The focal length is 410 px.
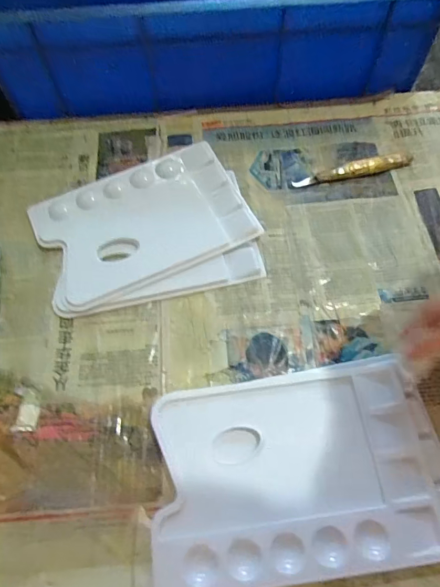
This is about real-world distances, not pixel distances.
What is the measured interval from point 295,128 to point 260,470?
431 mm

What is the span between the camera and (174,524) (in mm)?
337

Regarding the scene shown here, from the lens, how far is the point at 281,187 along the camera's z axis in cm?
51.5

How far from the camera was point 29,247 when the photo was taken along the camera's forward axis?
0.478 metres

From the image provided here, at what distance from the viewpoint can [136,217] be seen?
48.1 cm

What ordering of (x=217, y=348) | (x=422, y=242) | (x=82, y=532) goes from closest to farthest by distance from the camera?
(x=82, y=532), (x=217, y=348), (x=422, y=242)

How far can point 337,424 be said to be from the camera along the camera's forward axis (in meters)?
0.372

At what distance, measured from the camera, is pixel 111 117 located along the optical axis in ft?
1.904

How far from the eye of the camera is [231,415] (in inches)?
14.97

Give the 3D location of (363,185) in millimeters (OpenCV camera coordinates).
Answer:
(179, -135, 512)

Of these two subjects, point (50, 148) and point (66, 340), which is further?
point (50, 148)

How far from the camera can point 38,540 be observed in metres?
0.345

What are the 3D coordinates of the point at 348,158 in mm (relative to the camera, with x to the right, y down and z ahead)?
(168, -177, 538)

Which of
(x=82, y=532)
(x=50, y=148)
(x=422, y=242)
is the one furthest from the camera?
(x=50, y=148)

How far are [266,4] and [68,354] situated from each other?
0.442 meters

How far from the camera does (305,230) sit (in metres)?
0.484

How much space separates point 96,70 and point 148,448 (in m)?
0.483

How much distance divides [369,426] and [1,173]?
1.730ft

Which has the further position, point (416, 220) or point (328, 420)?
point (416, 220)

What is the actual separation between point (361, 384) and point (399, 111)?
401mm

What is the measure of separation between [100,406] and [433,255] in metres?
0.391

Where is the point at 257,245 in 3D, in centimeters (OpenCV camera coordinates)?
(4.2, -5.4, 46.8)

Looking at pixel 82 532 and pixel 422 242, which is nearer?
pixel 82 532
